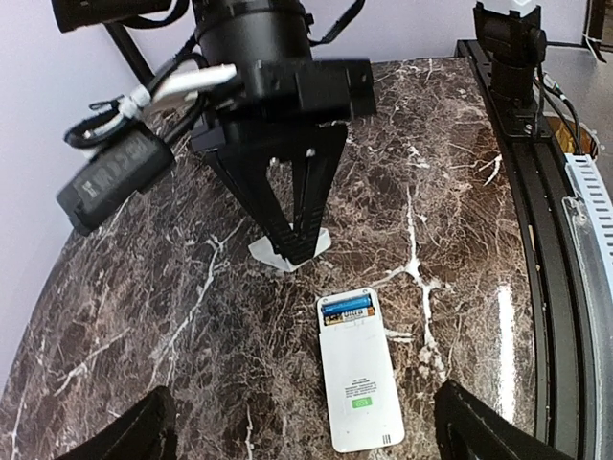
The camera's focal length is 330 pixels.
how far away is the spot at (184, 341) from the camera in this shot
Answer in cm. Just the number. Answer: 31.9
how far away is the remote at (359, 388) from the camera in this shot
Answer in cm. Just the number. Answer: 22.8
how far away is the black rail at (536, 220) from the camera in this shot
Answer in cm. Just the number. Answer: 27.1
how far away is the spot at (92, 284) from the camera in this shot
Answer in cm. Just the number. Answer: 42.1
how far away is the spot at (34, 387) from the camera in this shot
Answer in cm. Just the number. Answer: 33.9
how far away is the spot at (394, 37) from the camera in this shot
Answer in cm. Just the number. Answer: 55.9
